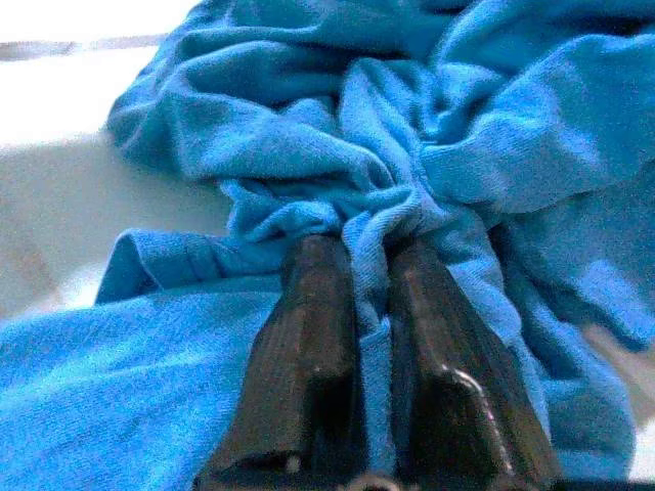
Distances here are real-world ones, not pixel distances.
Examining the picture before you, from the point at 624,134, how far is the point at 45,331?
0.127m

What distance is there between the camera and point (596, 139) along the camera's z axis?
0.086 meters

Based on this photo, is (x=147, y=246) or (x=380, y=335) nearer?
(x=380, y=335)

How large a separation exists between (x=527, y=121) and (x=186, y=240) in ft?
0.263

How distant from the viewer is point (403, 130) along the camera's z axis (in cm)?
10.1

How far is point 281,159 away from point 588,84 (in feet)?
0.216

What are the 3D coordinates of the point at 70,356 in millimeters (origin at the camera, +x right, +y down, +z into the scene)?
(-54, 24, 87)

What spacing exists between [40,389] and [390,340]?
0.066m

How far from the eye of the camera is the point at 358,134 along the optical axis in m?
0.103

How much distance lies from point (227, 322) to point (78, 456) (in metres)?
0.034

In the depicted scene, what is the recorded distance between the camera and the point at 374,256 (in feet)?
0.270

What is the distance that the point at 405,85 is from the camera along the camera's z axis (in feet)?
0.360

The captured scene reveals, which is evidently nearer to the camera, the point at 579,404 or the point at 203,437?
the point at 203,437

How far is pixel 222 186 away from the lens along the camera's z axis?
0.101 m

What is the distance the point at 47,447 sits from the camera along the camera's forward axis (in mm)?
71

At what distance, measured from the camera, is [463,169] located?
8.8 centimetres

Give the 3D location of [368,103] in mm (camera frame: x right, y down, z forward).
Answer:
(11, -36, 108)

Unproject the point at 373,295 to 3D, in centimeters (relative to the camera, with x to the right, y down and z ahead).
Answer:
(0.9, 1.0, 7.9)

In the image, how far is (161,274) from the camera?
0.320 ft

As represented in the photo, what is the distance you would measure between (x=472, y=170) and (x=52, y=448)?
0.094 meters

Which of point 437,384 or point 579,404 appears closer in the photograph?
point 437,384
